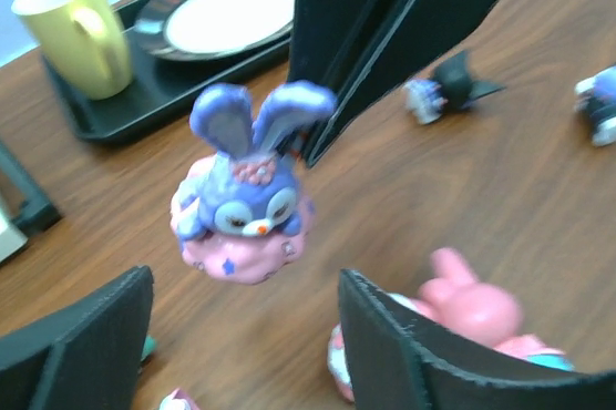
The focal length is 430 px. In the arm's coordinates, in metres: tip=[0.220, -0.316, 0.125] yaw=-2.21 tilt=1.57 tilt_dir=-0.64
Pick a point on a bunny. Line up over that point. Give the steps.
Bunny: pixel (247, 196)
Where the gripper would land: (300, 393)
Error right in the image ≈ 0.008 m, ignoring height (the point only appears left of the landing spot because of the viewpoint)
Error up in the image ≈ 0.015 m
Image right, in the arm's axes = (cos(yaw), sin(yaw)) = (cos(-2.21), sin(-2.21)) = (-0.597, -0.803)
Image up, in the arm's axes = (-sin(yaw), cos(yaw)) = (0.803, -0.597)
Move = error right × image right + error up × image up = 0.008 × (-0.597, -0.803) + 0.015 × (0.803, -0.597) = (0.007, -0.015) m
Target = tip + move = (0.220, -0.316) + (0.007, -0.015) = (0.227, -0.331) m
Length of the move = √(0.007² + (-0.015)²) = 0.017 m
Lined up to begin with (within 0.02 m)? 0.017 < 0.02, so yes
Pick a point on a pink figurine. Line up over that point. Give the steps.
Pink figurine: pixel (474, 308)
Where the gripper would land: (300, 393)
Error right in the image ≈ 0.091 m
Error up in the image ≈ 0.019 m
Image right, in the arm's axes = (cos(yaw), sin(yaw)) = (cos(-2.21), sin(-2.21)) = (-0.597, -0.803)
Image up, in the arm's axes = (-sin(yaw), cos(yaw)) = (0.803, -0.597)
Move = error right × image right + error up × image up = 0.091 × (-0.597, -0.803) + 0.019 × (0.803, -0.597) = (-0.039, -0.084) m
Target = tip + move = (0.220, -0.316) + (-0.039, -0.084) = (0.181, -0.400) m
Length of the move = √((-0.039)² + (-0.084)²) = 0.093 m
Lined up to begin with (within 0.02 m)? 0.093 ≥ 0.02, so no
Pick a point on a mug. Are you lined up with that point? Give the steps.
Mug: pixel (65, 11)
Where the gripper would land: (300, 393)
Error right in the image ≈ -0.166 m
Error up in the image ≈ 0.295 m
Image right, in the arm's axes = (cos(yaw), sin(yaw)) = (cos(-2.21), sin(-2.21)) = (-0.597, -0.803)
Image up, in the arm's axes = (-sin(yaw), cos(yaw)) = (0.803, -0.597)
Move = error right × image right + error up × image up = -0.166 × (-0.597, -0.803) + 0.295 × (0.803, -0.597) = (0.336, -0.043) m
Target = tip + move = (0.220, -0.316) + (0.336, -0.043) = (0.556, -0.359) m
Length of the move = √(0.336² + (-0.043)²) = 0.339 m
Lined up (within 0.02 m)? 0.339 ≥ 0.02, so no
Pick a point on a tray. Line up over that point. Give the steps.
Tray: pixel (164, 89)
Where the gripper would land: (300, 393)
Error right in the image ≈ -0.117 m
Error up in the image ≈ 0.304 m
Image right, in the arm's axes = (cos(yaw), sin(yaw)) = (cos(-2.21), sin(-2.21)) = (-0.597, -0.803)
Image up, in the arm's axes = (-sin(yaw), cos(yaw)) = (0.803, -0.597)
Move = error right × image right + error up × image up = -0.117 × (-0.597, -0.803) + 0.304 × (0.803, -0.597) = (0.314, -0.088) m
Target = tip + move = (0.220, -0.316) + (0.314, -0.088) = (0.534, -0.404) m
Length of the move = √(0.314² + (-0.088)²) = 0.326 m
Lined up to begin with (within 0.02 m)? 0.326 ≥ 0.02, so no
